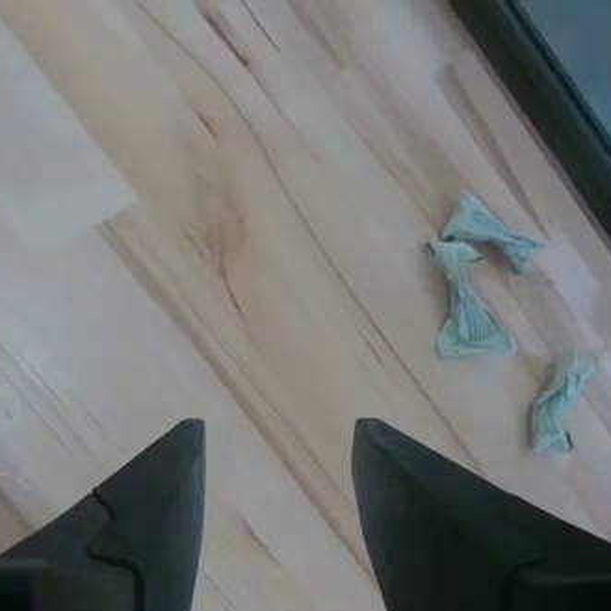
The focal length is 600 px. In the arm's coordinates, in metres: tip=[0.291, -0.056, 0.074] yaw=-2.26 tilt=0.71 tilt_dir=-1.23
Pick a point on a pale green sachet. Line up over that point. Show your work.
Pale green sachet: pixel (474, 335)
Where the gripper would land: (135, 457)
Offset right in the image ≈ 0.149 m
Offset up in the image ≈ 0.055 m
Image right, in the arm's axes = (cos(yaw), sin(yaw)) = (cos(-2.26), sin(-2.26)) = (-0.636, -0.772)
Image up, in the arm's axes = (-sin(yaw), cos(yaw)) = (0.772, -0.636)
Move = offset right × image right + offset up × image up = 0.149 × (-0.636, -0.772) + 0.055 × (0.772, -0.636) = (-0.052, -0.150) m
New position = tip + move = (0.291, -0.056) + (-0.052, -0.150) = (0.239, -0.206) m
Distance to move = √((-0.052)² + (-0.150)²) = 0.159 m
Lined up already (within 0.02 m)? 0.159 ≥ 0.02, so no
